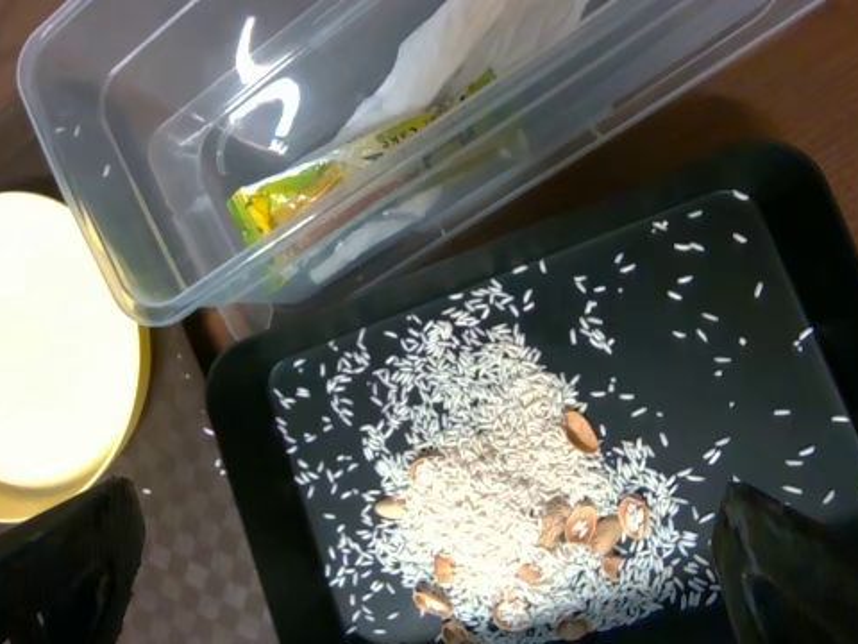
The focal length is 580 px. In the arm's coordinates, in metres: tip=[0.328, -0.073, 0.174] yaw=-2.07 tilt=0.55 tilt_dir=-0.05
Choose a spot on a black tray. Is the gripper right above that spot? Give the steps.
Black tray: pixel (765, 170)
Spot straight below the gripper: (521, 417)
Error right in the picture ~ 0.098 m
Error up in the picture ~ 0.101 m
Picture right, in the arm's axes = (cos(yaw), sin(yaw)) = (cos(-2.07), sin(-2.07)) = (-0.479, -0.878)
Picture up, in the arm's axes = (-sin(yaw), cos(yaw)) = (0.878, -0.479)
Move = error right * picture right + error up * picture up = 0.098 * (-0.479, -0.878) + 0.101 * (0.878, -0.479) = (0.042, -0.134) m
New position = tip + move = (0.328, -0.073) + (0.042, -0.134) = (0.370, -0.207) m
Distance to move = sqrt(0.042**2 + (-0.134)**2) = 0.140 m
Lined up (within 0.02 m)? 0.140 >= 0.02, so no
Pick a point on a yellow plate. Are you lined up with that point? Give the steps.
Yellow plate: pixel (15, 347)
Spot straight below the gripper: (521, 417)
Error right in the picture ~ -0.299 m
Error up in the picture ~ 0.031 m
Picture right, in the arm's axes = (cos(yaw), sin(yaw)) = (cos(-2.07), sin(-2.07)) = (-0.479, -0.878)
Picture up, in the arm's axes = (-sin(yaw), cos(yaw)) = (0.878, -0.479)
Move = error right * picture right + error up * picture up = -0.299 * (-0.479, -0.878) + 0.031 * (0.878, -0.479) = (0.170, 0.248) m
New position = tip + move = (0.328, -0.073) + (0.170, 0.248) = (0.498, 0.175) m
Distance to move = sqrt(0.170**2 + 0.248**2) = 0.301 m
Lined up (within 0.02 m)? 0.301 >= 0.02, so no
